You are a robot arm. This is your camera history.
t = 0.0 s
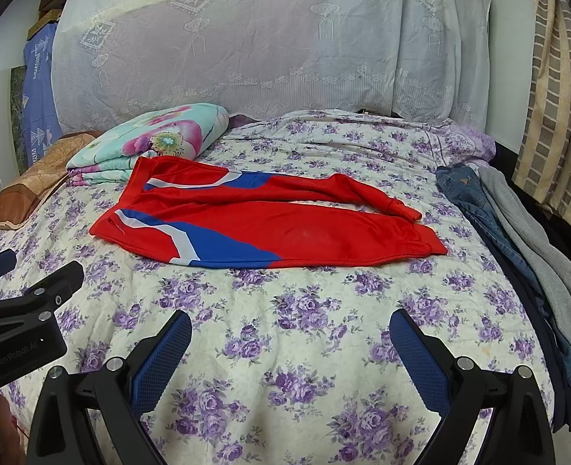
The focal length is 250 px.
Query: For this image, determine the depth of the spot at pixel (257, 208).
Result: The range from the camera to the spot at pixel (257, 208) is 44 cm.
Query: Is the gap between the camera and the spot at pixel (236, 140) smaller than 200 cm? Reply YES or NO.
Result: YES
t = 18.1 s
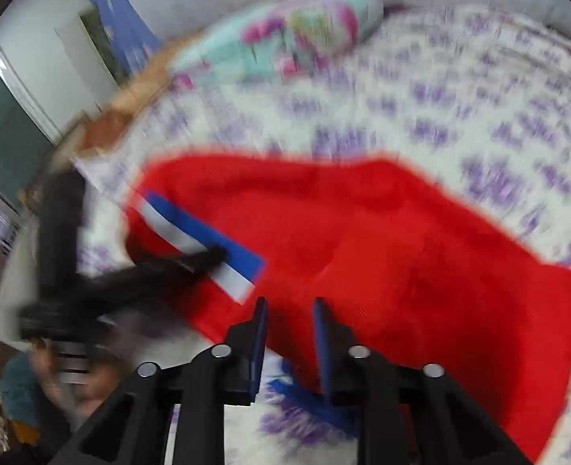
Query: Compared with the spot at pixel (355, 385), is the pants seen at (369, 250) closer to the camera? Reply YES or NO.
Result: NO
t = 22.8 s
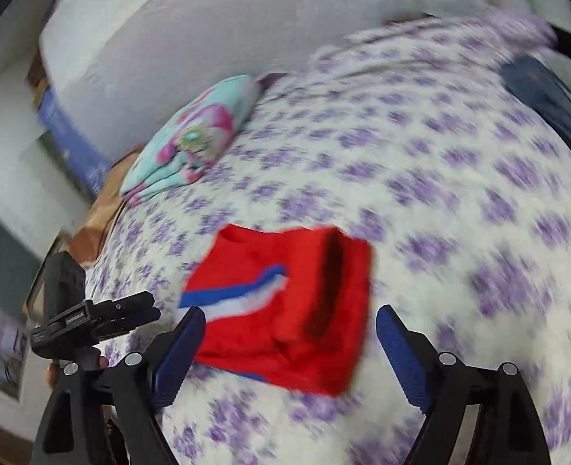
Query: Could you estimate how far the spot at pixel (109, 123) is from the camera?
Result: The scene depth at the spot at pixel (109, 123) is 84 cm.
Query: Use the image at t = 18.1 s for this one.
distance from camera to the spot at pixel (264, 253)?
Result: The camera sees the spot at pixel (264, 253) at a depth of 18 cm.
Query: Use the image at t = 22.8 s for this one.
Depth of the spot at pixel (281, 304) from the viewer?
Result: The z-distance from the camera to the spot at pixel (281, 304) is 22 cm.
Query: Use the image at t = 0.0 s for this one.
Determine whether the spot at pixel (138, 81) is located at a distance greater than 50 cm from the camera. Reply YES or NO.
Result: YES
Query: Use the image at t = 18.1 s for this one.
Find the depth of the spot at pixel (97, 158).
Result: From the lens, the spot at pixel (97, 158) is about 50 cm away.
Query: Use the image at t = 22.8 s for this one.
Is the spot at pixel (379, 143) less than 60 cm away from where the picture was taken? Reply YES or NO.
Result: YES
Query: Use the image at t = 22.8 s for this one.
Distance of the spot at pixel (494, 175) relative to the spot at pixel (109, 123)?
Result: Taking depth into account, the spot at pixel (109, 123) and the spot at pixel (494, 175) are 131 cm apart.
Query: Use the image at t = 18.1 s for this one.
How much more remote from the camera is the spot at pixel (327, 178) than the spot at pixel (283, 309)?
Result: Relative to the spot at pixel (283, 309), the spot at pixel (327, 178) is further back by 5 cm.
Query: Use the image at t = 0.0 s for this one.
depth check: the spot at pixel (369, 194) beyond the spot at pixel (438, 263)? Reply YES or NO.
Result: YES
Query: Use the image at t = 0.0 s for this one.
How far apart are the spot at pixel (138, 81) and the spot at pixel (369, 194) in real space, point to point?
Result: A string stretched from the spot at pixel (138, 81) to the spot at pixel (369, 194) would measure 94 cm.
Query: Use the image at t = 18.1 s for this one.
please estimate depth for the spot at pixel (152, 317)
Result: Relative to the camera, the spot at pixel (152, 317) sits at a depth of 18 cm.
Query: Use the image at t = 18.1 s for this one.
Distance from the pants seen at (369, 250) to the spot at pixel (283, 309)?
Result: The distance from the spot at pixel (283, 309) to the pants seen at (369, 250) is 7 cm.
